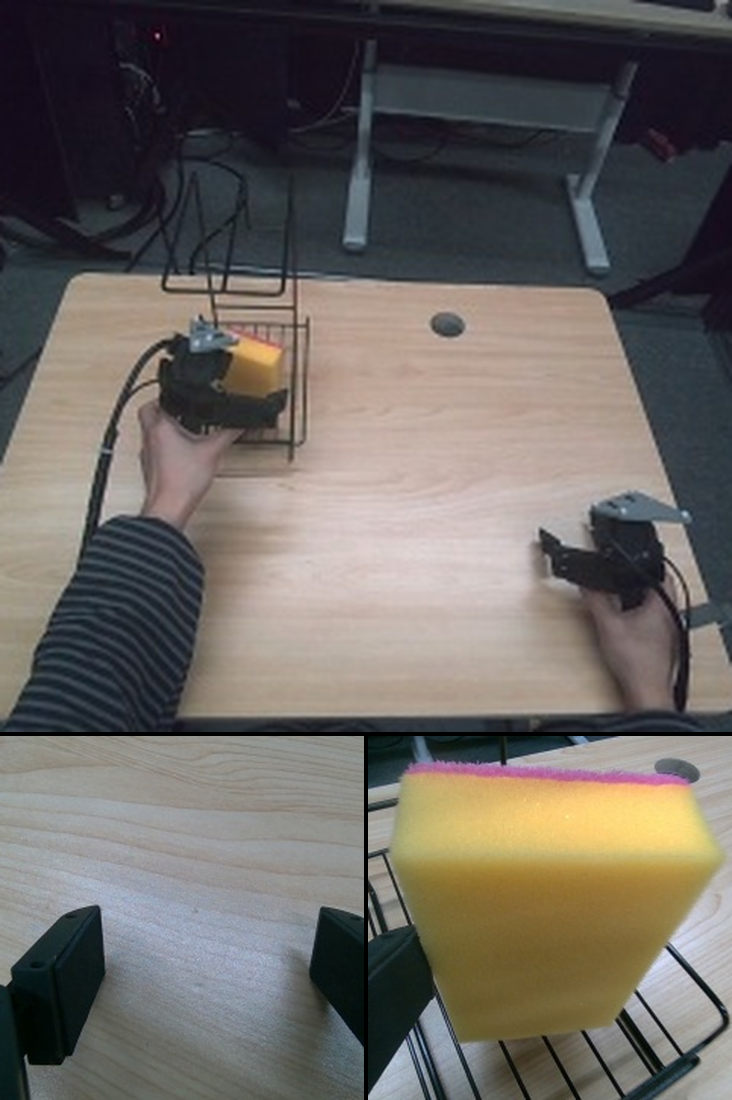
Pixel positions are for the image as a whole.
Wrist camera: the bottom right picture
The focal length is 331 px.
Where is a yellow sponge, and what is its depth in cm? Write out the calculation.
Pixel: (550, 899)
Opposite edges: (406, 899), (686, 914)
Size in the image = √((686 − 406)² + (914 − 899)²) = 280 px
Real size ≈ 6.9 cm
Distance = focal length × real size ÷ size in the image = 331 × 6.9 ÷ 280 = 8.2 cm
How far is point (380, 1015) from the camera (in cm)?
6.7
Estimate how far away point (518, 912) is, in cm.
8.0
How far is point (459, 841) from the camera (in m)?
0.067
